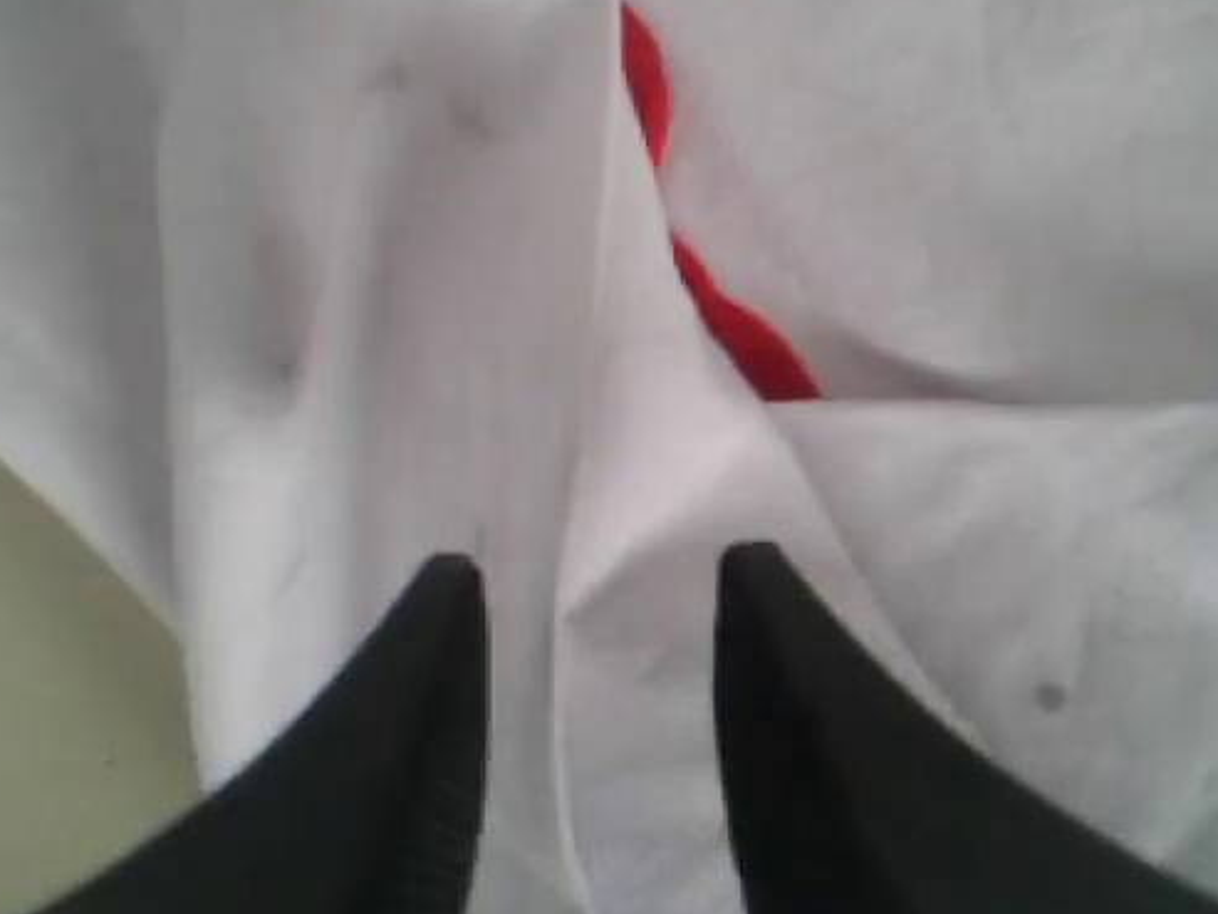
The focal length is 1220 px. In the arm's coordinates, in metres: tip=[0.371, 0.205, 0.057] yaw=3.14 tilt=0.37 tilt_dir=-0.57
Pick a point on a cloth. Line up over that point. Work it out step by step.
Cloth: pixel (224, 147)
Where the gripper would land: (683, 506)
Offset right in the picture ≈ -0.066 m
Offset up in the picture ≈ 0.045 m
Picture right, in the arm's axes = (cos(yaw), sin(yaw)) = (cos(3.14), sin(3.14)) = (-1.000, 0.002)
Picture up, in the arm's axes = (-sin(yaw), cos(yaw)) = (-0.002, -1.000)
Move = offset right · picture right + offset up · picture up = -0.066 · (-1.000, 0.002) + 0.045 · (-0.002, -1.000) = (0.066, -0.045) m
New position = tip + move = (0.371, 0.205) + (0.066, -0.045) = (0.437, 0.160) m
Distance to move = √(0.066² + (-0.045)²) = 0.080 m
Lined up before the move (within 0.02 m)? 0.080 ≥ 0.02, so no
